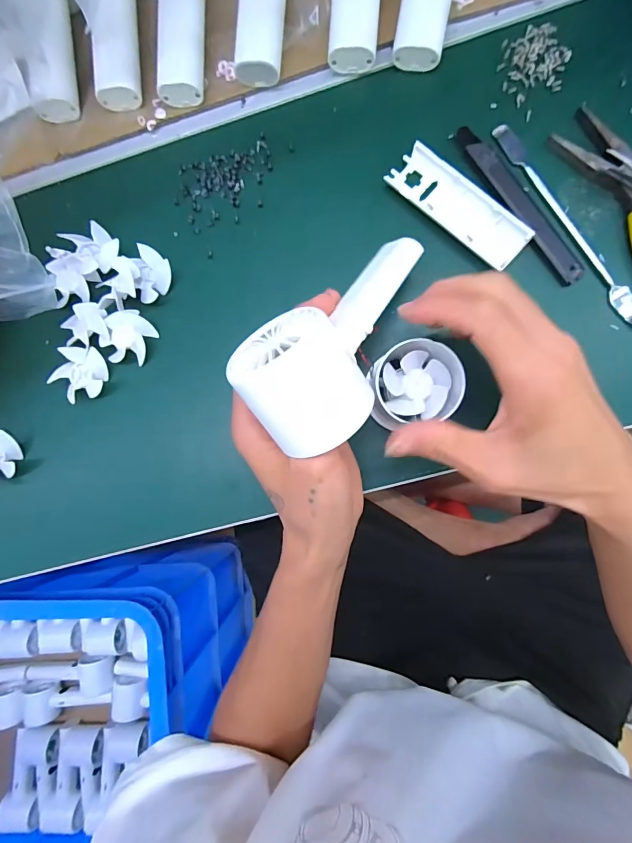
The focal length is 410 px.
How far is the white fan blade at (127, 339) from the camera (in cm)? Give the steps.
Edges: (138, 311), (138, 365)
True size across the view ≈ 4.0 cm
Size in pixels = 365 − 311 = 54 px
Depth = focal length × true size ÷ size in pixels = 410 × 4.0 ÷ 54 = 30.4 cm
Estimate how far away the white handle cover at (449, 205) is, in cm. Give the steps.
Edges: (402, 156), (521, 251)
True size across the view ≈ 10.5 cm
Size in pixels = √((521 − 402)² + (251 − 156)²) = 152 px
Depth = focal length × true size ÷ size in pixels = 410 × 10.5 ÷ 152 = 28.3 cm
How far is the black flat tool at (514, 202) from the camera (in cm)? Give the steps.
Edges: (460, 127), (577, 281)
True size across the view ≈ 13.2 cm
Size in pixels = √((577 − 460)² + (281 − 127)²) = 193 px
Depth = focal length × true size ÷ size in pixels = 410 × 13.2 ÷ 193 = 28.0 cm
